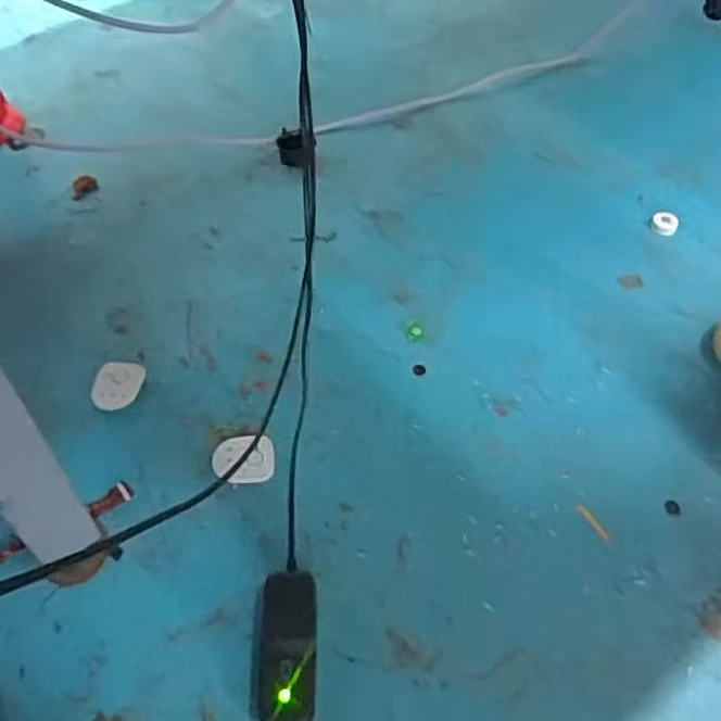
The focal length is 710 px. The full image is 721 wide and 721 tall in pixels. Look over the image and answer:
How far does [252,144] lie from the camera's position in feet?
3.21

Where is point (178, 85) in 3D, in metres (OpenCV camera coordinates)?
(-0.286, -0.434, 1.112)

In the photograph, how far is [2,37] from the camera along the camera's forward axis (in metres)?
1.28

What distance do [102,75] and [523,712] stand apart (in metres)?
1.11

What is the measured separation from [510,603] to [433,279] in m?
0.38

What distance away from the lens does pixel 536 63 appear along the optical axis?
110.9cm

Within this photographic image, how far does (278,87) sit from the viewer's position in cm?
109.3

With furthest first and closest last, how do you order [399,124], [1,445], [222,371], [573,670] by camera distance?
[399,124] > [222,371] > [573,670] > [1,445]

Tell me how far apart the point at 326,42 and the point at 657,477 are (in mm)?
877

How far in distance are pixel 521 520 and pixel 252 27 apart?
96.6cm

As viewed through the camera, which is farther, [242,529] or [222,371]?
[222,371]

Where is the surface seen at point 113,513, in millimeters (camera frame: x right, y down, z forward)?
(-229, 141, 655)

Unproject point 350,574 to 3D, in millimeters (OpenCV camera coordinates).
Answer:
(-9, 190, 625)

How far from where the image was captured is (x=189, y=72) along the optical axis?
3.750 ft

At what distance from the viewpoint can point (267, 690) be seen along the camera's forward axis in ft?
1.76

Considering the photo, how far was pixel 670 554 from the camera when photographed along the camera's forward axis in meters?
0.64

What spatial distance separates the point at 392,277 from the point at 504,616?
1.329ft

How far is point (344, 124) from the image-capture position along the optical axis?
40.50 inches

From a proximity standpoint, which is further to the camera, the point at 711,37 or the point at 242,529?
the point at 711,37

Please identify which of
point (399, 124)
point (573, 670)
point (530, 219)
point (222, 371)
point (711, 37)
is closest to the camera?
point (573, 670)

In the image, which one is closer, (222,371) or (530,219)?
(222,371)

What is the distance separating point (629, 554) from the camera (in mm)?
638

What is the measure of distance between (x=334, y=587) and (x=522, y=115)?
0.76 m
